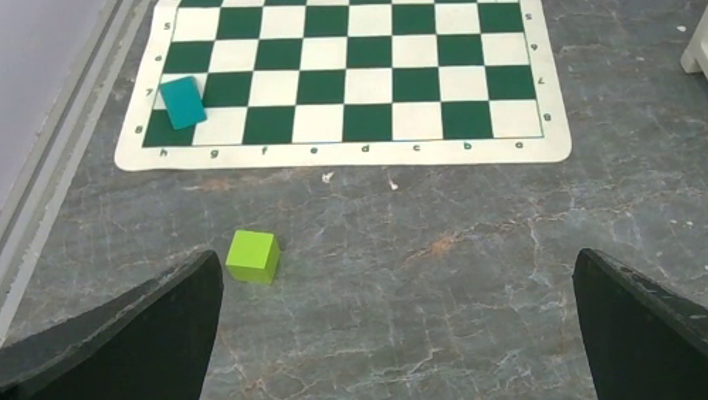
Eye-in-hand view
Depth difference? the surface at (170, 146) vs. the surface at (683, 277). Reply in plain English. The depth gap between the surface at (683, 277) and the farther surface at (170, 146) is 9.1 centimetres.
For this image, determine the depth of the surface at (354, 160). Reply in plain English. The image puts the surface at (354, 160) at a depth of 44.4 centimetres.
Order the surface at (193, 322) and the surface at (451, 169) by distance to the camera: which is closest? Reply in plain English. Of the surface at (193, 322) and the surface at (451, 169), nearest the camera position is the surface at (193, 322).
What's the distance from my viewpoint to the surface at (477, 290)? Reply in plain English. Relative to the camera, the surface at (477, 290) sits at a depth of 38.4 centimetres.
Check whether the distance from the camera to the surface at (271, 360) exceeds 60 centimetres. Return a boolean. false
How long would a straight line from the surface at (683, 277) to the surface at (271, 360) be? Reply in plain English. Measured in 3D, the distance from the surface at (683, 277) to the surface at (271, 360) is 26.2 centimetres.
